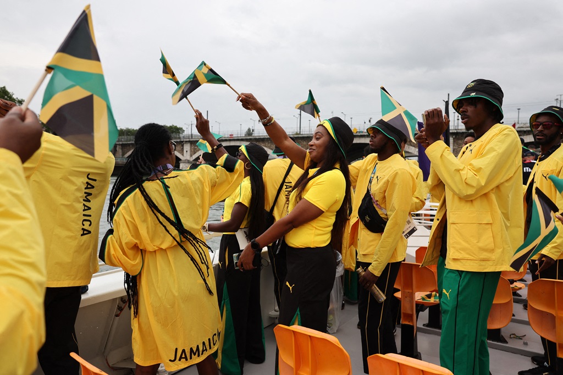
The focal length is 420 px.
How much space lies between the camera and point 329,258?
2.52m

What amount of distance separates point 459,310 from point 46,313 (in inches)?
90.4

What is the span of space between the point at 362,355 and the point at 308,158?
1920 millimetres

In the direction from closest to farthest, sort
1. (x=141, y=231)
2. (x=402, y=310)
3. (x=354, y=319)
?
1. (x=141, y=231)
2. (x=402, y=310)
3. (x=354, y=319)

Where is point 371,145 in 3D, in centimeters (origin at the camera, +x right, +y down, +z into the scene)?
(72, -33, 338)

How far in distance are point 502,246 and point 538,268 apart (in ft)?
4.44

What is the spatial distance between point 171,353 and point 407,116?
2.22 m

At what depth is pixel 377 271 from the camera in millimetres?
2994

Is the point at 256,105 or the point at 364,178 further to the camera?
the point at 364,178

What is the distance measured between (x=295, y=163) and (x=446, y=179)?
3.76 feet

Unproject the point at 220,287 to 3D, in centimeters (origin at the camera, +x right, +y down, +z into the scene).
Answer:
(-50, 83, 349)

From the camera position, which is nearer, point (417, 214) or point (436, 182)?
point (436, 182)

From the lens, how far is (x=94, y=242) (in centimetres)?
253

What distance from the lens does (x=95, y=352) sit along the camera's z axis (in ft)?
10.5

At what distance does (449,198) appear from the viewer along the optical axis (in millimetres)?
2551

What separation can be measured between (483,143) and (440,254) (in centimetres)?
77

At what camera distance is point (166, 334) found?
2.36 metres

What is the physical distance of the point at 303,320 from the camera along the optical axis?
2418 millimetres

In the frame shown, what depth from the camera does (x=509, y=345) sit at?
13.0ft

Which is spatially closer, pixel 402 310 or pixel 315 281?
pixel 315 281

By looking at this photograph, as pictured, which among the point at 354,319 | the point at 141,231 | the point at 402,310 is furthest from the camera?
the point at 354,319

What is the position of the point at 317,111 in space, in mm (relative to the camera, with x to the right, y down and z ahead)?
(383, -811, 4492)

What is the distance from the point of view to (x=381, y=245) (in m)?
3.00
